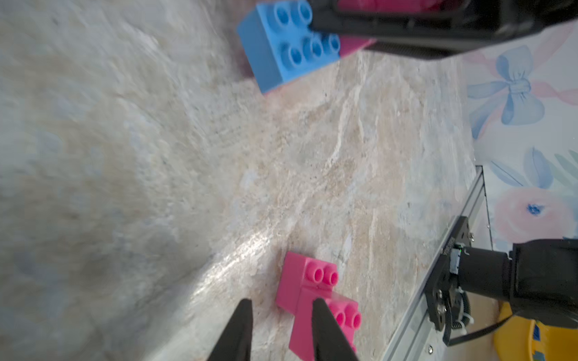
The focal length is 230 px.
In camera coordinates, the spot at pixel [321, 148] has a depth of 17.5 centimetres.
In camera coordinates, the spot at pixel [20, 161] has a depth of 7.6 centimetres.
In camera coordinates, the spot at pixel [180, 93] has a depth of 11.0 centimetres.
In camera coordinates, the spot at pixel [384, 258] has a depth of 23.5 centimetres.
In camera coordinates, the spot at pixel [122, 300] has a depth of 9.4 centimetres.
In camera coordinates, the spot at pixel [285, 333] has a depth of 15.1 centimetres.
